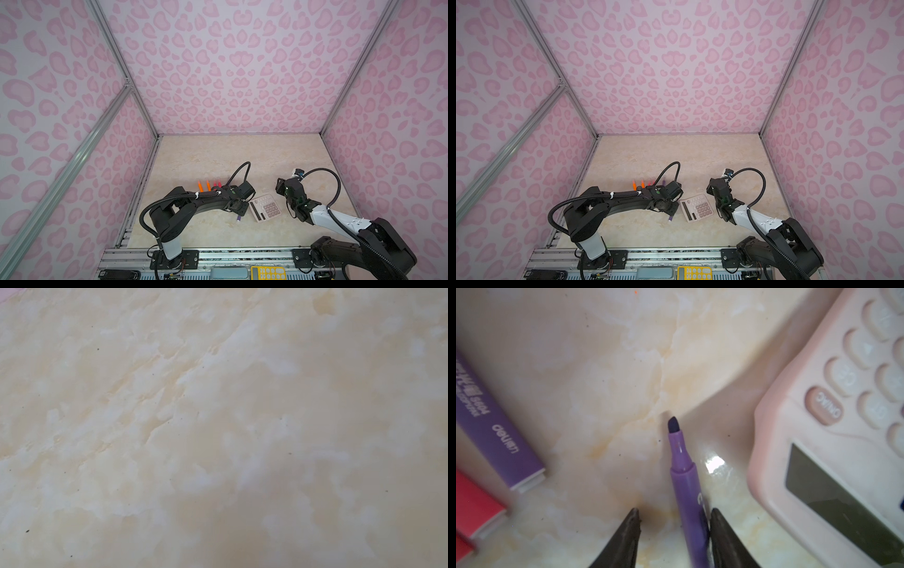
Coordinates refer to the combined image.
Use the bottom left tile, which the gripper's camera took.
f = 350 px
Q1. Let me know whether pixel column 377, row 442 is farther from the camera than 30 cm.
A1. no

Q2. Checking: how far is pixel column 354, row 387 from my camera right now? I need it in centimeters. Leave out the unit.
A2. 21.8

Q3. Give the depth of pixel column 63, row 317 relative to the camera. I need it in centimeters. Leave out the unit.
A3. 34.9

Q4. I need to know which of pixel column 437, row 489 and pixel column 432, row 379 is farther from the camera.
A4. pixel column 432, row 379

Q5. how far away is pixel column 265, row 438 from the camera in this shot
I need it in centimeters. Leave out the unit.
A5. 21.6

